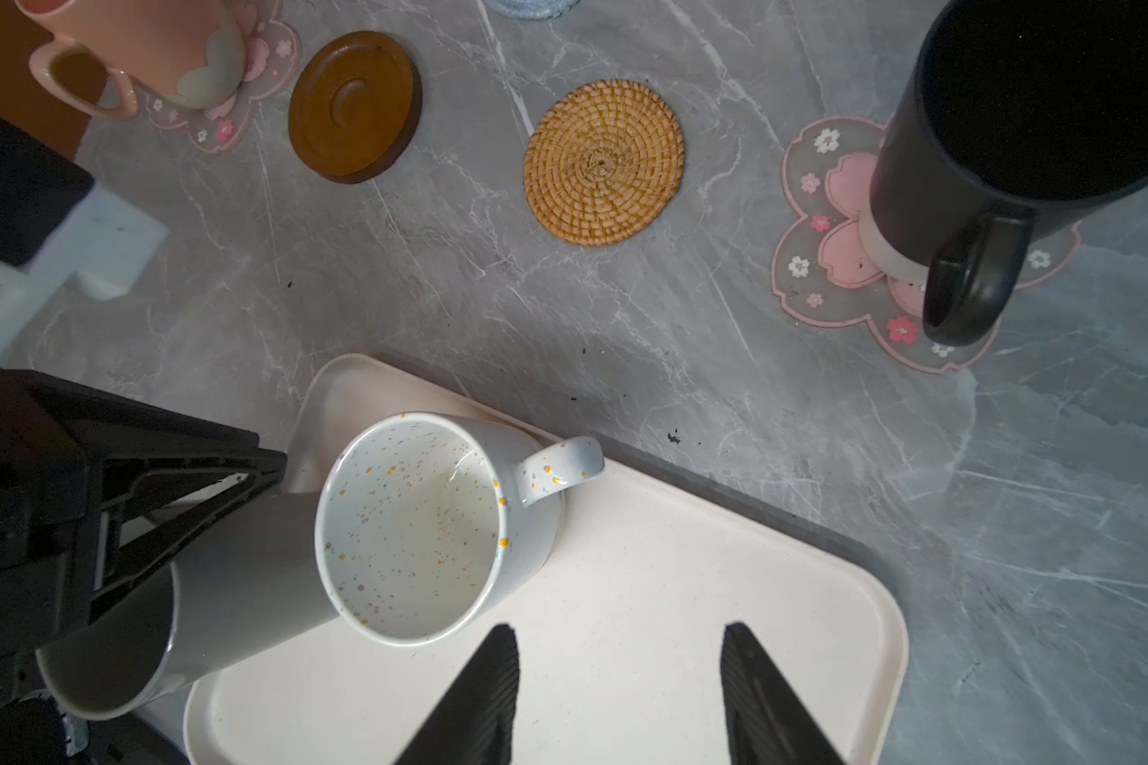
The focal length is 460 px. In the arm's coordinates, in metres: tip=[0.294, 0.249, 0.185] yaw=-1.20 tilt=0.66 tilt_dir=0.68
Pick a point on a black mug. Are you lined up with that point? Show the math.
Black mug: pixel (1059, 101)
Spot straight below the gripper: (681, 532)
Offset right in the picture ≈ 0.170 m
Offset up in the picture ≈ 0.178 m
Picture right, in the arm's axes = (cos(yaw), sin(yaw)) = (cos(-1.20), sin(-1.20)) = (0.362, -0.932)
Picture up, in the arm's axes = (-sin(yaw), cos(yaw)) = (0.932, 0.362)
Move = offset right · picture right + offset up · picture up = 0.170 · (0.362, -0.932) + 0.178 · (0.932, 0.362) = (0.227, -0.094) m
New position = tip + move = (0.294, 0.249) + (0.227, -0.094) = (0.521, 0.155) m
Distance to move = √(0.227² + (-0.094)²) = 0.246 m
Lined up (within 0.02 m)? 0.246 ≥ 0.02, so no
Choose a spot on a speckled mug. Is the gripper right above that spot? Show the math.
Speckled mug: pixel (438, 520)
Spot straight below the gripper: (681, 532)
Offset right in the picture ≈ -0.142 m
Offset up in the picture ≈ 0.005 m
Picture right, in the arm's axes = (cos(yaw), sin(yaw)) = (cos(-1.20), sin(-1.20)) = (0.362, -0.932)
Picture up, in the arm's axes = (-sin(yaw), cos(yaw)) = (0.932, 0.362)
Move = offset right · picture right + offset up · picture up = -0.142 · (0.362, -0.932) + 0.005 · (0.932, 0.362) = (-0.047, 0.134) m
New position = tip + move = (0.294, 0.249) + (-0.047, 0.134) = (0.247, 0.383) m
Distance to move = √((-0.047)² + 0.134²) = 0.142 m
Lined up (within 0.02 m)? 0.142 ≥ 0.02, so no
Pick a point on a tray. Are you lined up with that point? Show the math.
Tray: pixel (298, 725)
Spot straight below the gripper: (681, 532)
Offset right in the picture ≈ -0.245 m
Offset up in the picture ≈ -0.118 m
Picture right, in the arm's axes = (cos(yaw), sin(yaw)) = (cos(-1.20), sin(-1.20)) = (0.362, -0.932)
Picture up, in the arm's axes = (-sin(yaw), cos(yaw)) = (0.932, 0.362)
Move = offset right · picture right + offset up · picture up = -0.245 · (0.362, -0.932) + (-0.118) · (0.932, 0.362) = (-0.199, 0.186) m
New position = tip + move = (0.294, 0.249) + (-0.199, 0.186) = (0.095, 0.435) m
Distance to move = √((-0.199)² + 0.186²) = 0.272 m
Lined up (within 0.02 m)? 0.272 ≥ 0.02, so no
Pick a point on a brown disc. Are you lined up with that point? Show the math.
Brown disc: pixel (357, 95)
Spot straight below the gripper: (681, 532)
Offset right in the picture ≈ -0.235 m
Offset up in the picture ≈ 0.294 m
Picture right, in the arm's axes = (cos(yaw), sin(yaw)) = (cos(-1.20), sin(-1.20)) = (0.362, -0.932)
Picture up, in the arm's axes = (-sin(yaw), cos(yaw)) = (0.932, 0.362)
Move = offset right · picture right + offset up · picture up = -0.235 · (0.362, -0.932) + 0.294 · (0.932, 0.362) = (0.189, 0.325) m
New position = tip + move = (0.294, 0.249) + (0.189, 0.325) = (0.483, 0.574) m
Distance to move = √(0.189² + 0.325²) = 0.376 m
Lined up (within 0.02 m)? 0.376 ≥ 0.02, so no
